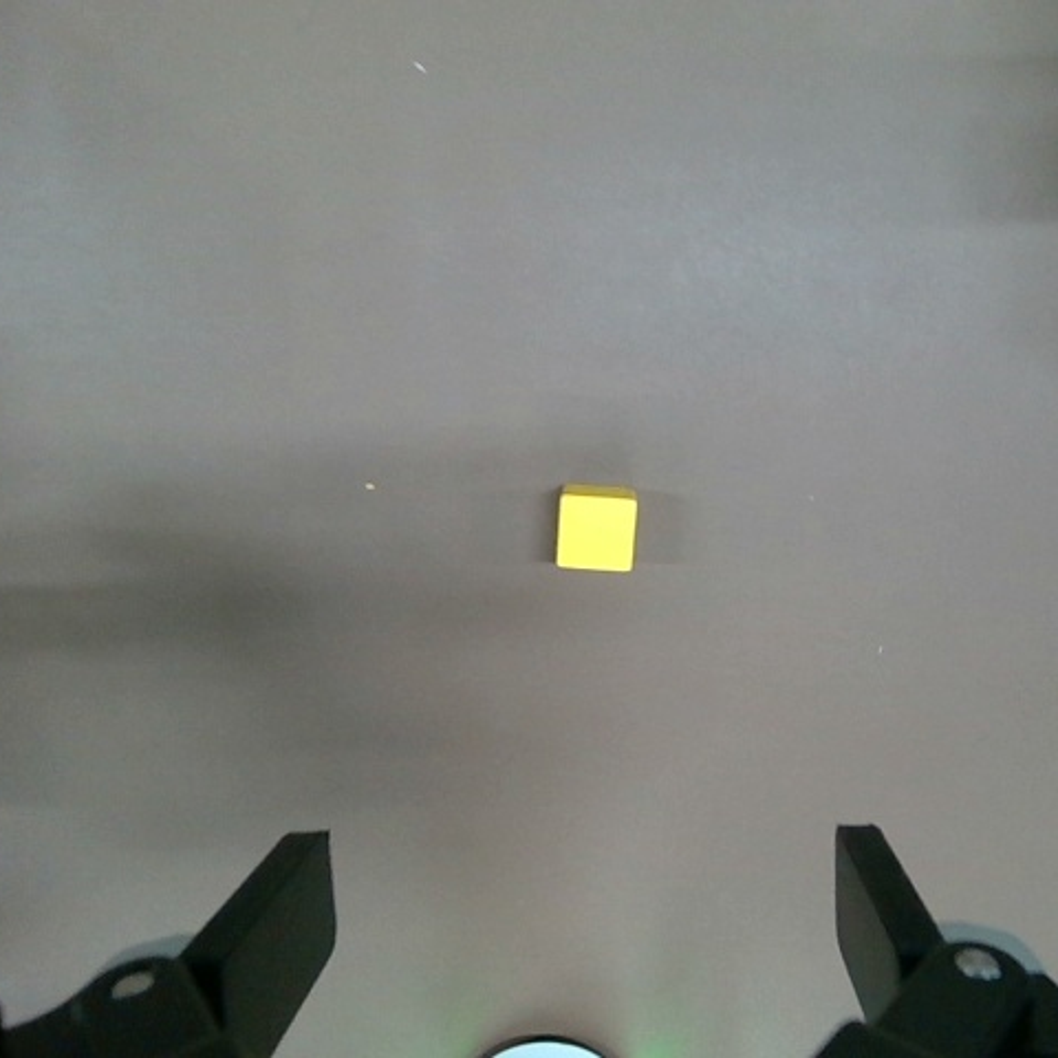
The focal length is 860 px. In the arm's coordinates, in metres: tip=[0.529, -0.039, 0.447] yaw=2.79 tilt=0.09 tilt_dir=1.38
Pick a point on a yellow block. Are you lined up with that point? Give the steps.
Yellow block: pixel (596, 512)
Going straight down, the gripper lands at: (611, 499)
Offset right in the picture ≈ -0.010 m
Offset up in the picture ≈ -0.009 m
Picture right, in the arm's axes = (cos(yaw), sin(yaw)) = (cos(2.79), sin(2.79)) = (-0.939, 0.344)
Picture up, in the arm's axes = (-sin(yaw), cos(yaw)) = (-0.344, -0.939)
Move = offset right × picture right + offset up × picture up = -0.010 × (-0.939, 0.344) + (-0.009) × (-0.344, -0.939) = (0.012, 0.005) m
Target = tip + move = (0.529, -0.039) + (0.012, 0.005) = (0.541, -0.034) m
Distance to move = √(0.012² + 0.005²) = 0.013 m
Lined up (within 0.02 m)? 0.013 < 0.02, so yes
